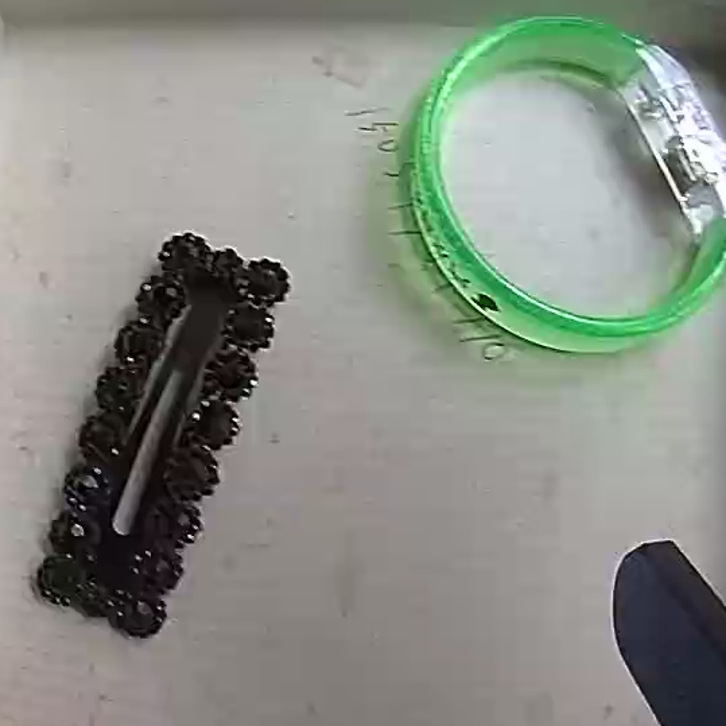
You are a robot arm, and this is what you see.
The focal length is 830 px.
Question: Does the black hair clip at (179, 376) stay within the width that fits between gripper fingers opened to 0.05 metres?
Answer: Yes

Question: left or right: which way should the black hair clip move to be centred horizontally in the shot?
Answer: Right

